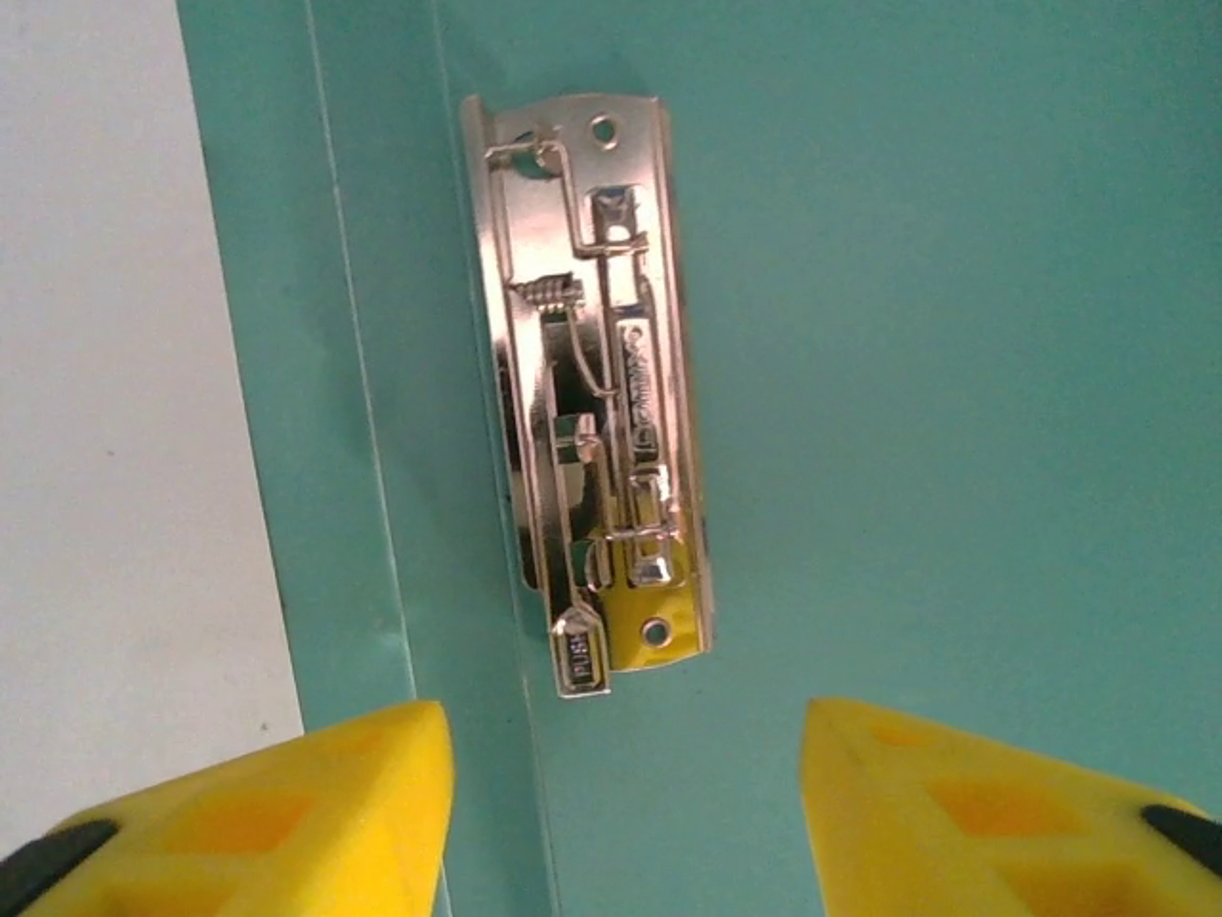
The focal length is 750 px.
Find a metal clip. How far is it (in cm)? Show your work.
Pixel: (569, 170)
Edges: (562, 98), (632, 669)
Size in pixels = sqrt((632 - 562)^2 + (669 - 98)^2) = 575 px
Real size ≈ 10.1 cm
Distance = focal length * real size / size in pixels = 750 * 10.1 / 575 = 13.2 cm
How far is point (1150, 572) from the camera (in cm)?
15.6
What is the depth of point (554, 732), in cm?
14.1
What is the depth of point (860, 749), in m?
0.075
